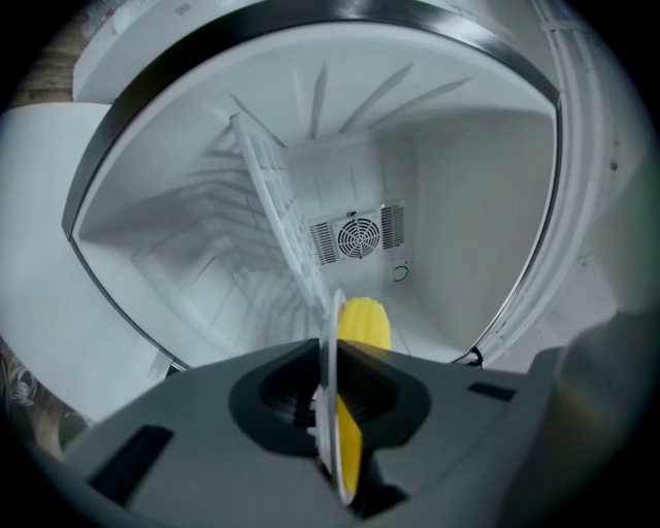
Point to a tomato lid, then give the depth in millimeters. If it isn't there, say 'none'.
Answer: none
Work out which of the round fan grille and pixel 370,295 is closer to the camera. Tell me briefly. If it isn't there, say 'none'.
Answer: Closer: the round fan grille
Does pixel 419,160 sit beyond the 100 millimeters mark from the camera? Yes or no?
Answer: yes
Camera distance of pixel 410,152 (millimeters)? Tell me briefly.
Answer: That's 211 millimeters.
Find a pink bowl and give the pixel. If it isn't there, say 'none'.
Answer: none
